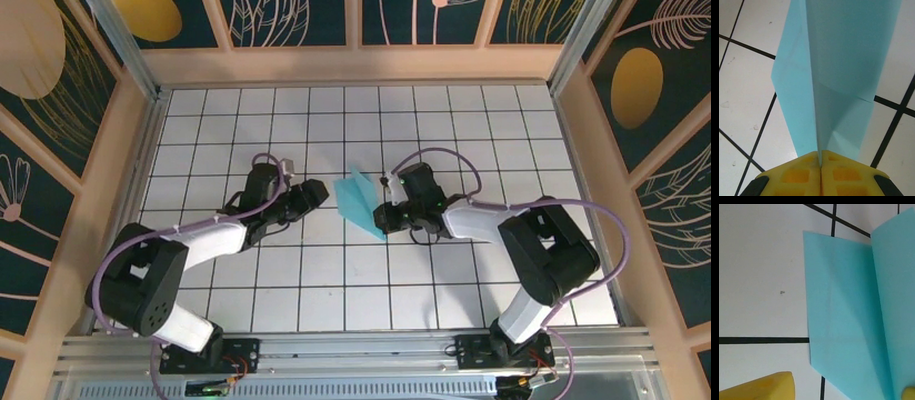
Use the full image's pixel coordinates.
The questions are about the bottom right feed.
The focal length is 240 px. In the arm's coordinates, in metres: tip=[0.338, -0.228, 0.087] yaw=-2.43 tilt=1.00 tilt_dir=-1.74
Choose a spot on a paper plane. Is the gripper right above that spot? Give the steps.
Paper plane: at (890, 320)
Going straight down, the gripper lands at: (758, 362)
Gap right in the picture ≈ 0.109 m
Gap up in the picture ≈ 0.026 m
Picture right, in the arm's axes = (cos(yaw), sin(yaw)) = (cos(-2.43), sin(-2.43)) = (-0.757, -0.653)
Picture up, in the arm's axes = (-sin(yaw), cos(yaw)) = (0.653, -0.757)
Move = gap right × picture right + gap up × picture up = 0.109 × (-0.757, -0.653) + 0.026 × (0.653, -0.757) = (-0.066, -0.091) m
New position = tip + move = (0.338, -0.228) + (-0.066, -0.091) = (0.272, -0.319) m
Distance to move = √((-0.066)² + (-0.091)²) = 0.112 m
Lined up (within 0.02 m)? 0.112 ≥ 0.02, so no
